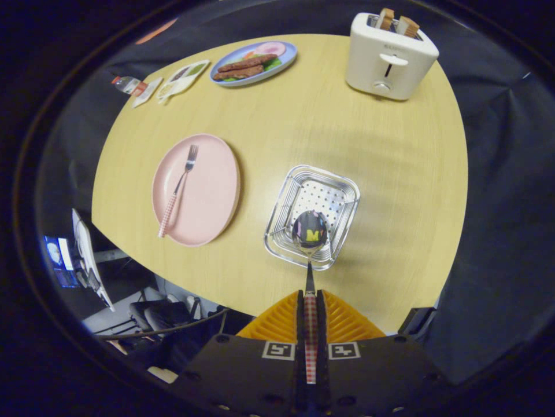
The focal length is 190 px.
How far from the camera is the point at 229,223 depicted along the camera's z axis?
0.995 feet

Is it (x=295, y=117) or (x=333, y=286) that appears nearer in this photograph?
(x=333, y=286)

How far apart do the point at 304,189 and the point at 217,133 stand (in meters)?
0.212

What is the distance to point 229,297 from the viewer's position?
0.304m

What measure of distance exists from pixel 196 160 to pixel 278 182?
0.555 feet

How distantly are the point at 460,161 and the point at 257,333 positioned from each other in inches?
16.12

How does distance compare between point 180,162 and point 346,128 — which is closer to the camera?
point 346,128

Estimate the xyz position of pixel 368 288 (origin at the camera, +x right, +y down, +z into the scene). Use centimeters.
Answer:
(13.9, 14.8, 24.6)

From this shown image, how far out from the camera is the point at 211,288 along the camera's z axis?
1.027ft

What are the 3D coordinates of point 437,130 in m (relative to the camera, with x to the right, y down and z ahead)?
(0.283, -0.175, 0.218)

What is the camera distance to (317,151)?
0.273 metres

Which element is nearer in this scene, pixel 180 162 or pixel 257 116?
pixel 257 116

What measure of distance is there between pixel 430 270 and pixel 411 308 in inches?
3.50

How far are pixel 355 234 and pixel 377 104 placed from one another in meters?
0.269

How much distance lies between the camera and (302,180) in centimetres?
24.7

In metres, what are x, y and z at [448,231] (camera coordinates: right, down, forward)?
(0.284, 0.045, 0.213)

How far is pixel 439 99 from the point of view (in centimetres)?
20.6

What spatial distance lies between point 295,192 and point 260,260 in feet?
0.451

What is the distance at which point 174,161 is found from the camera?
320mm

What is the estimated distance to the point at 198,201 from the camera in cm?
31.4

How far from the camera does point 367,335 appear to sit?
62 millimetres
